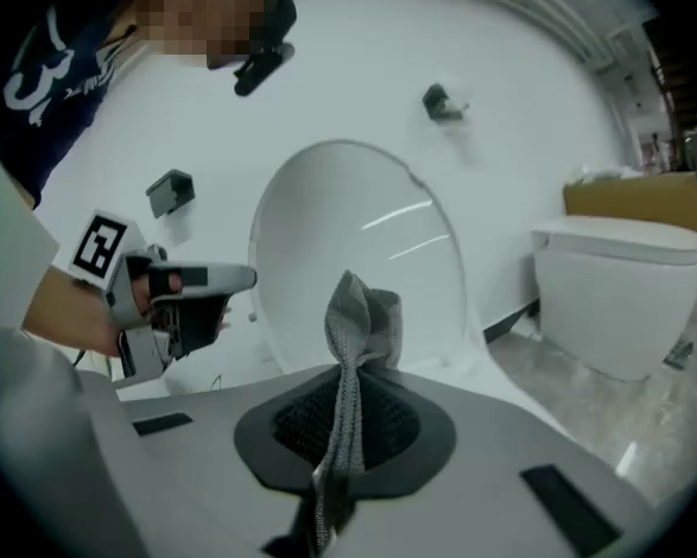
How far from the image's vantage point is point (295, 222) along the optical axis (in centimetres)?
31.3

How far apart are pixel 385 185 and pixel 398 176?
1.13 inches

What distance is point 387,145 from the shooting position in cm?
57.1

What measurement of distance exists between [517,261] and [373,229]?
868 millimetres

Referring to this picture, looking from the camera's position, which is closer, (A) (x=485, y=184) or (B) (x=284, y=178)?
(B) (x=284, y=178)

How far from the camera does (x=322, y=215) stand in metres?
0.31

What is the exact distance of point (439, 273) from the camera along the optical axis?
282mm

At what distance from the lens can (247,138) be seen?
0.54m

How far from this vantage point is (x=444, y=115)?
53.1cm

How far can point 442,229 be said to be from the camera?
0.27 m

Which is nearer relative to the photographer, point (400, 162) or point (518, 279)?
point (400, 162)

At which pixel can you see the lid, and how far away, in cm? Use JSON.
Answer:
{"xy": [322, 226], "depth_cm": 31.3}

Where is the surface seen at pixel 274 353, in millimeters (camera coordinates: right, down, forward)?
(-130, 132, 295)

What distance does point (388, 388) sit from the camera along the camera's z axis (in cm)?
7.6

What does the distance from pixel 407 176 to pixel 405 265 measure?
0.511 feet

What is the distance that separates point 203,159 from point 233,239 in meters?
0.39

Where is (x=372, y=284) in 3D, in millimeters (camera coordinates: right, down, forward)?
(40, 9, 303)

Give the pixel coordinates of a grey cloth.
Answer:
(353,319)

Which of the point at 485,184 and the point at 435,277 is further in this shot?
the point at 485,184
